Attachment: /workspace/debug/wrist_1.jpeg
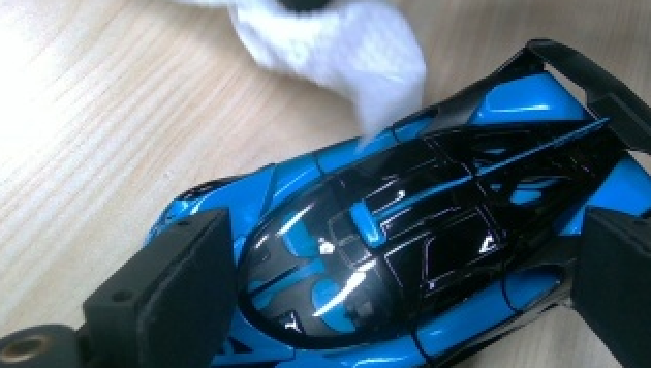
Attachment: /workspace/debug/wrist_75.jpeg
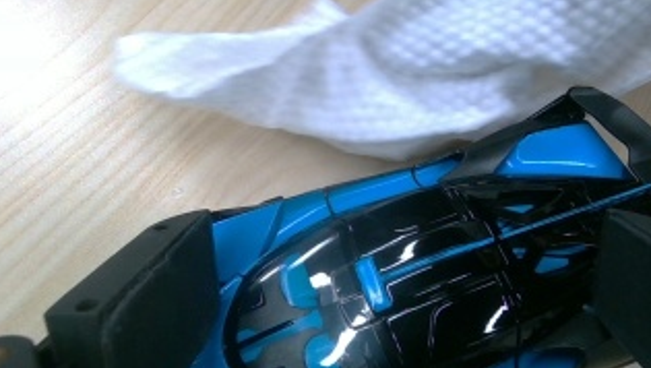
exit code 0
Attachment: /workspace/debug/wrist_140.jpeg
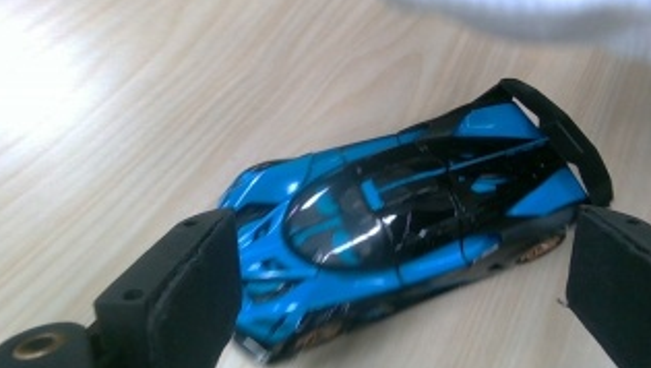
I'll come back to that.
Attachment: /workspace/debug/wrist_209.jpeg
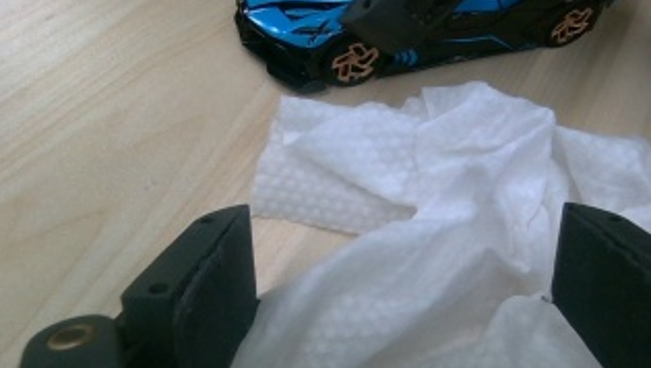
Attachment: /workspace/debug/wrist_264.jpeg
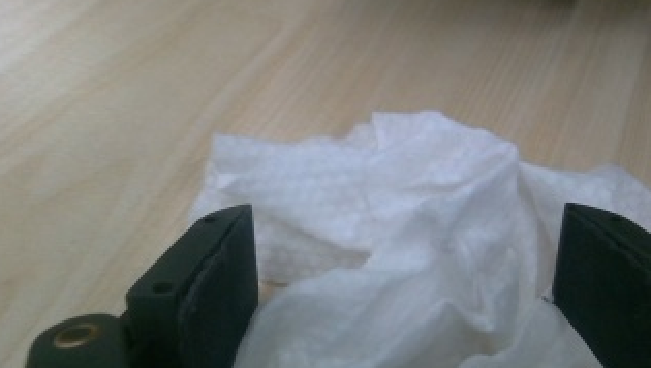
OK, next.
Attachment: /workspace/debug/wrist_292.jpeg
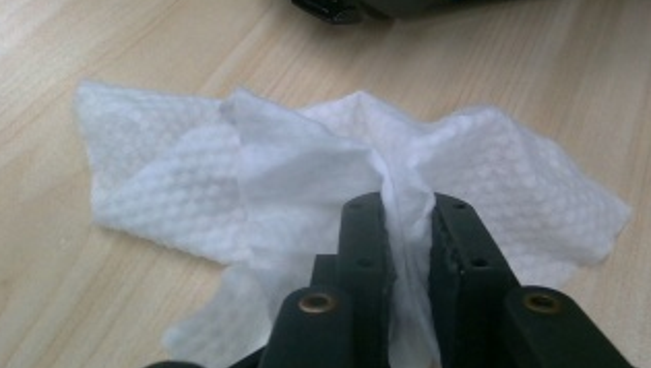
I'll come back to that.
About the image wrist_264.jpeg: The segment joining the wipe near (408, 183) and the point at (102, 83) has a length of 4.1 inches.
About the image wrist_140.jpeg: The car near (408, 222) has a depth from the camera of 5.9 inches.
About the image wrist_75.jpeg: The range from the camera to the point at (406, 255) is 3.6 inches.
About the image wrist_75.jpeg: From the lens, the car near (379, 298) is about 3.5 inches away.
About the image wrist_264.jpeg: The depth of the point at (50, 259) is 4.8 inches.
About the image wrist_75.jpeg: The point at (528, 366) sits 3.5 inches from the camera.
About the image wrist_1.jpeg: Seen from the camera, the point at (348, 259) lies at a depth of 3.9 inches.
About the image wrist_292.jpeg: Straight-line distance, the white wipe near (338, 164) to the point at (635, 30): 4.9 inches.
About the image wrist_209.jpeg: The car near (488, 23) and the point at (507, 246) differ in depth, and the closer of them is the point at (507, 246).
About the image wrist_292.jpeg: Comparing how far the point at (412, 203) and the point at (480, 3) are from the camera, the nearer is the point at (412, 203).
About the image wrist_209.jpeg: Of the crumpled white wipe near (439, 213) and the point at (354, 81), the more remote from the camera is the point at (354, 81).
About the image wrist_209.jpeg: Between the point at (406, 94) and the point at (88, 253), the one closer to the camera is the point at (88, 253).
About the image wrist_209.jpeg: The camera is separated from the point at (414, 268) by 4.0 inches.
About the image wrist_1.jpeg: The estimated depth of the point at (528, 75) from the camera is 5.1 inches.
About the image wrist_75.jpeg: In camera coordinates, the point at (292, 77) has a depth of 5.5 inches.
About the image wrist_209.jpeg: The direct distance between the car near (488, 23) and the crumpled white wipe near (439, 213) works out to 3.2 inches.
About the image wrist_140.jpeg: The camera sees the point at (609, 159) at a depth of 7.9 inches.
